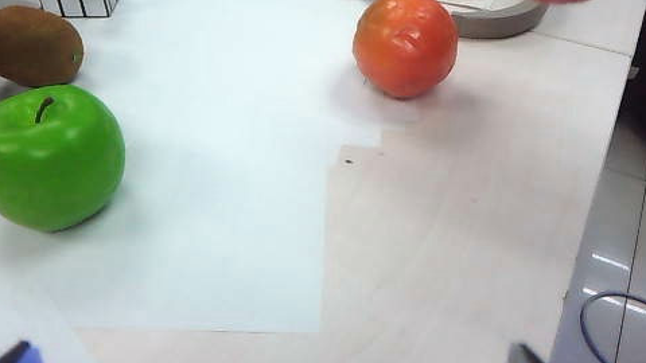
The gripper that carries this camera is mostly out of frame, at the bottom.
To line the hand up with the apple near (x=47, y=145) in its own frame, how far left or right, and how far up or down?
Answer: 0.142 m left / 0.095 m down.
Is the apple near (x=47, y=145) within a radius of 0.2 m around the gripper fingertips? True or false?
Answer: False.
